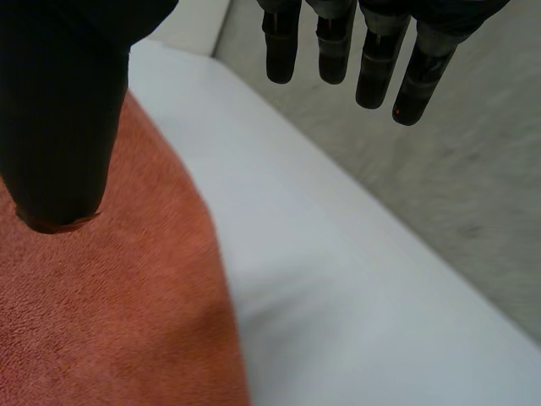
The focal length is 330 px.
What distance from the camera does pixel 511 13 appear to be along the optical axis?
48.5 centimetres

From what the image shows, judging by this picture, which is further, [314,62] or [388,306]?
[314,62]

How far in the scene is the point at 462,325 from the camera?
462mm

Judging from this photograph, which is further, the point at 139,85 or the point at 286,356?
the point at 139,85

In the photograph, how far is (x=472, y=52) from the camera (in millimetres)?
525

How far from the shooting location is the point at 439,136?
22.57 inches

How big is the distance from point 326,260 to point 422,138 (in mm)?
318

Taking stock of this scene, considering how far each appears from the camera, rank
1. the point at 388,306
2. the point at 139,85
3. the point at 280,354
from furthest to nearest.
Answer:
the point at 139,85 > the point at 388,306 > the point at 280,354

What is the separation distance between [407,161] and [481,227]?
16.7 centimetres

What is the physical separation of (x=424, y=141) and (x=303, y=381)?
471mm

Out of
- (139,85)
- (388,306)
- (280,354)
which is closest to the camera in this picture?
(280,354)

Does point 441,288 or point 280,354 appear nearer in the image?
point 280,354

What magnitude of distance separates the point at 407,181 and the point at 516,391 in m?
0.347

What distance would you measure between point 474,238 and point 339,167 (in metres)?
0.281

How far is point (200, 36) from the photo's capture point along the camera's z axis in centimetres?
87.8

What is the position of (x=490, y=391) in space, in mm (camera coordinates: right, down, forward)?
(259, 222, 383)

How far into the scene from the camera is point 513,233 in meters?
0.517

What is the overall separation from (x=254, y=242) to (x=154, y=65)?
487 mm

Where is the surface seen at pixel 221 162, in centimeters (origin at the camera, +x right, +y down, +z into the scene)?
(-6.9, -5.6, 50.3)

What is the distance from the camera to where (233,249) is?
37.6 cm

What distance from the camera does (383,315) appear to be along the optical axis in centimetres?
40.2

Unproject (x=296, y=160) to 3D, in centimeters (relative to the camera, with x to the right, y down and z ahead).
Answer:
(5.5, -7.6, 63.7)

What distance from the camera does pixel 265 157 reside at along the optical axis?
58.1 centimetres
